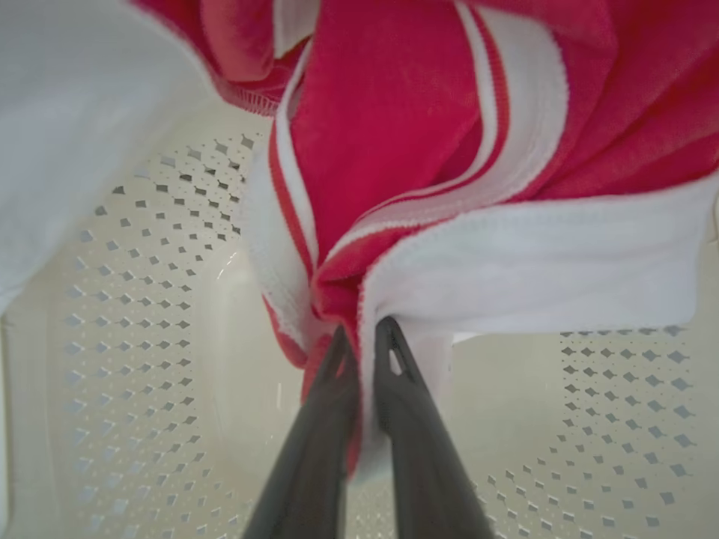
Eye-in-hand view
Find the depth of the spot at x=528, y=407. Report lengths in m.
0.220 m
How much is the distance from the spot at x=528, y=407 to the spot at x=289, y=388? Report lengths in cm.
14.8 cm
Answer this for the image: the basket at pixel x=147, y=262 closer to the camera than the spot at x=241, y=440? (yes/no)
yes
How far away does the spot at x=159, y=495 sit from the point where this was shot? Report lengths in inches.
7.6 in
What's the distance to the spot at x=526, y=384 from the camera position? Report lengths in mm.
222 mm
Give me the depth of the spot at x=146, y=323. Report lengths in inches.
8.0 in
